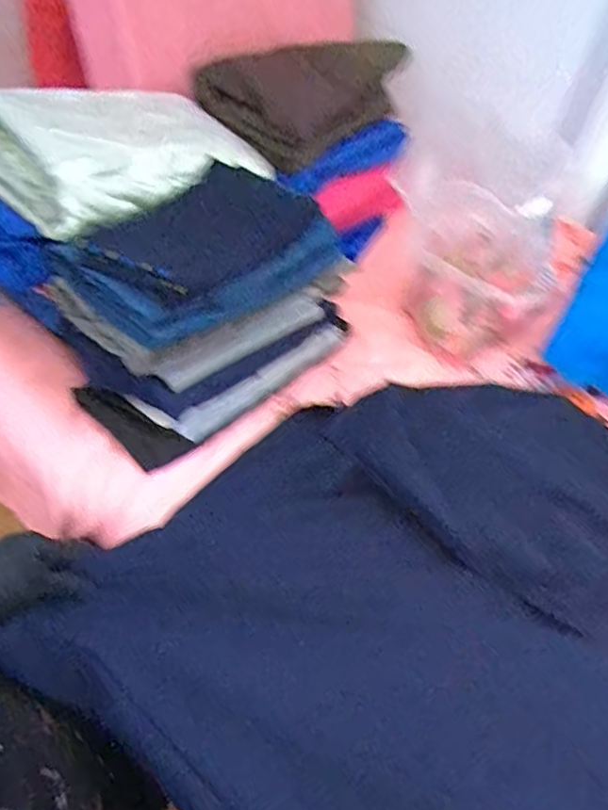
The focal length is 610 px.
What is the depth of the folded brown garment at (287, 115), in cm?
85.4
